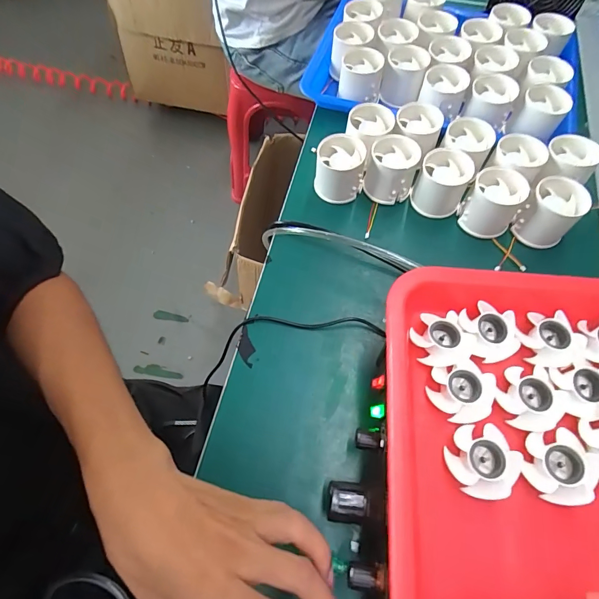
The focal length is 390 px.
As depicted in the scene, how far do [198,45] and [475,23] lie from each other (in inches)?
40.62

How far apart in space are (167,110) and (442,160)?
148.4 cm

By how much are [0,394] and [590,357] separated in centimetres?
42.7

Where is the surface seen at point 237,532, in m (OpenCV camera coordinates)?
(-0.038, 0.144, 0.238)

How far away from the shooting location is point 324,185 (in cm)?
42.5

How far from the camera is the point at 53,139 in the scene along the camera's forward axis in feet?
5.266

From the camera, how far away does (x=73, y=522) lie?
0.360 metres

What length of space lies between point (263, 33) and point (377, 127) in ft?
1.852

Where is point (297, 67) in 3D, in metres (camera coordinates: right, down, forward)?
(-0.005, -0.513, 0.855)

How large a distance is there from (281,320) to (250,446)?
0.118 metres

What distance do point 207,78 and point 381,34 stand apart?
3.503 feet

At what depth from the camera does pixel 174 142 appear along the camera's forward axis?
1591mm

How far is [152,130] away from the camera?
5.244 feet

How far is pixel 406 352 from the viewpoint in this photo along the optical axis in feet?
0.936

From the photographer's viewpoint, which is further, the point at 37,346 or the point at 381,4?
the point at 381,4

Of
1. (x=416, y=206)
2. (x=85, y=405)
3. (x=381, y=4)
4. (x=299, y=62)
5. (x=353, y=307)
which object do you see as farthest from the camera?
(x=299, y=62)

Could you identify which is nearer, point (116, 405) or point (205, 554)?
point (205, 554)

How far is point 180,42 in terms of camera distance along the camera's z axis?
1258 millimetres

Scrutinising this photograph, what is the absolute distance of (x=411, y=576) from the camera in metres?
0.237

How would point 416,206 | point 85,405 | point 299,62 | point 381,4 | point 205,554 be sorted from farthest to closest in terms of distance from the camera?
point 299,62, point 381,4, point 416,206, point 85,405, point 205,554

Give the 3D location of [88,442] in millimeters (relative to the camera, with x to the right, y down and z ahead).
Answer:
(-146, 99, 268)

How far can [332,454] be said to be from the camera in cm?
32.5

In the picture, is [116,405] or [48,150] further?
[48,150]
